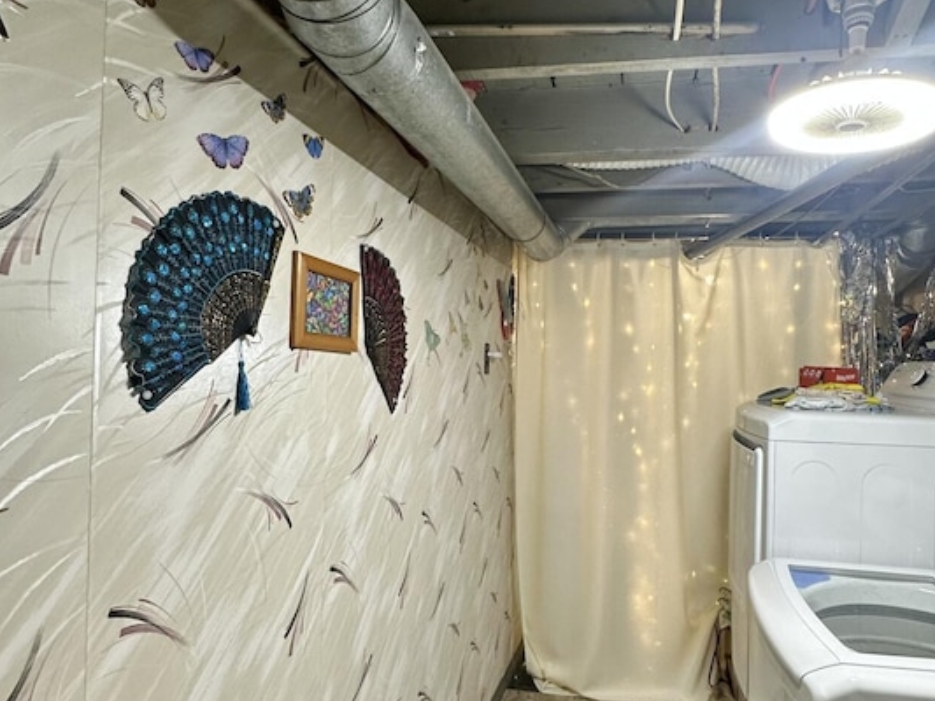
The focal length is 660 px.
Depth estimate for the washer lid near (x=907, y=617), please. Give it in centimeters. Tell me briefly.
Looks like 147.7 cm.
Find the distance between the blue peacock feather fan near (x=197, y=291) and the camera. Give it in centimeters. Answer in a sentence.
It's about 95.9 cm away.
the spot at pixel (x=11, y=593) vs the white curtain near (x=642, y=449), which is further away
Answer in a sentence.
The farther one is the white curtain near (x=642, y=449).
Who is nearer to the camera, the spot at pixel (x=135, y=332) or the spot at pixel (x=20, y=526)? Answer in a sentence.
The closer one is the spot at pixel (x=20, y=526).
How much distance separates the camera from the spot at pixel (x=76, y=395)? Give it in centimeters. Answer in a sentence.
The depth is 81.5 cm.
